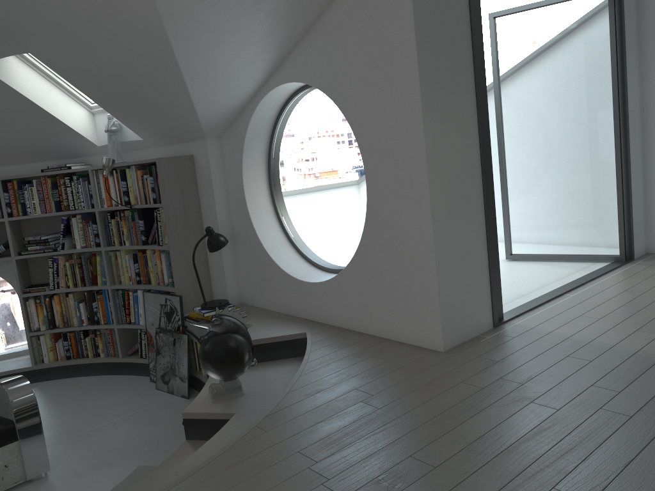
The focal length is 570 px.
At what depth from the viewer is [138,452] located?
4.00 meters

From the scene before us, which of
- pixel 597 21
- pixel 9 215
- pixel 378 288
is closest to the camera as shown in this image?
pixel 378 288

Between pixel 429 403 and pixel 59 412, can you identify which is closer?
pixel 429 403

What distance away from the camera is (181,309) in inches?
194

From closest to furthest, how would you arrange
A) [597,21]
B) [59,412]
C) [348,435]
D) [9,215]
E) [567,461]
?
[567,461] → [348,435] → [59,412] → [9,215] → [597,21]

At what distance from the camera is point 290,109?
67.1ft

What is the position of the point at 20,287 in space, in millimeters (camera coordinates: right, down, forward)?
(-2998, 576, 5543)

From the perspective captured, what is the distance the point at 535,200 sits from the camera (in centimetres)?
2565

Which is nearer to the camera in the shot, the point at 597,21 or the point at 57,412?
the point at 57,412

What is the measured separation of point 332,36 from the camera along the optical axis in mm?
3624

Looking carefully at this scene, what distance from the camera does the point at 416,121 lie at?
127 inches

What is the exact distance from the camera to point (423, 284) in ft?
11.1

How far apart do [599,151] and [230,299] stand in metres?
23.7

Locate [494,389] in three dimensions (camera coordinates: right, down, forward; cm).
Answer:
(82, 79, 280)

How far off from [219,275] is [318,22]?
2.40 m

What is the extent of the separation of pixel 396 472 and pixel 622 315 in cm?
223

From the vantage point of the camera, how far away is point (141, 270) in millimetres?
5347

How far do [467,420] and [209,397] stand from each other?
1690 mm

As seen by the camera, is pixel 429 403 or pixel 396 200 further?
pixel 396 200

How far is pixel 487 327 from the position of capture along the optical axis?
3.65 meters

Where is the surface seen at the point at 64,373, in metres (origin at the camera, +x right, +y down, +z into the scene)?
(-2.63, 1.45, 5.67)

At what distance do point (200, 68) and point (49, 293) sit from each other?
313 centimetres

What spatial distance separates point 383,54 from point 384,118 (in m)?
0.37
